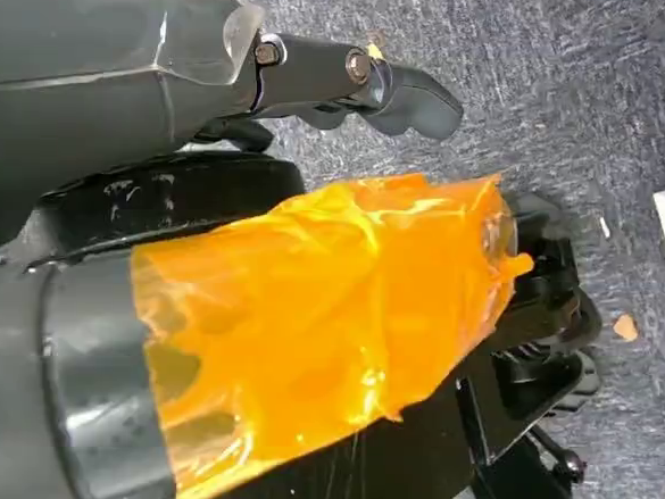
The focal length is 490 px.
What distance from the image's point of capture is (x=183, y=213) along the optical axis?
0.118 metres

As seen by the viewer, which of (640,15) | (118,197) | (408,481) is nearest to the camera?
(118,197)

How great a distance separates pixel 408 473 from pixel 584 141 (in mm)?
476

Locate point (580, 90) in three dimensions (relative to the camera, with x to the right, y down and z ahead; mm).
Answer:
(260, -167, 509)

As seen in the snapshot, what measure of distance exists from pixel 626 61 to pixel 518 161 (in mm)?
139

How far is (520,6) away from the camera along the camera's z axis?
0.526 meters

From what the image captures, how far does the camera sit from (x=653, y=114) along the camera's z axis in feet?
1.576

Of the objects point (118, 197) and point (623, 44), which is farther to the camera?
point (623, 44)

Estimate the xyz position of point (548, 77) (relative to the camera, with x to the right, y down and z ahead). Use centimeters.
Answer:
(23.2, -18.5, 52.1)

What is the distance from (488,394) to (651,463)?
1.579 ft

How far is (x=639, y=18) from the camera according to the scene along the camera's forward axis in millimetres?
477

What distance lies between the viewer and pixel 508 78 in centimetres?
54.1

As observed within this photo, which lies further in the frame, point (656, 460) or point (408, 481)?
point (656, 460)

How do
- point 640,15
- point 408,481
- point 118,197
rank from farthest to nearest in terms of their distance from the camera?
point 640,15
point 408,481
point 118,197

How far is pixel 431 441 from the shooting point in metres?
0.154

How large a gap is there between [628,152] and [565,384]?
1.276 ft

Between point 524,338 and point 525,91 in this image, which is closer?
point 524,338

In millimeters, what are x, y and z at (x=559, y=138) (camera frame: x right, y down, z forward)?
(245, -120, 524)

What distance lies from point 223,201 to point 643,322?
529mm

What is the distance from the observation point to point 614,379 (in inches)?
20.75

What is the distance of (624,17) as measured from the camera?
1.583ft

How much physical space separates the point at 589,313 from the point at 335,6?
54.6 centimetres

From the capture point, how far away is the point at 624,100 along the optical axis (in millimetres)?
490
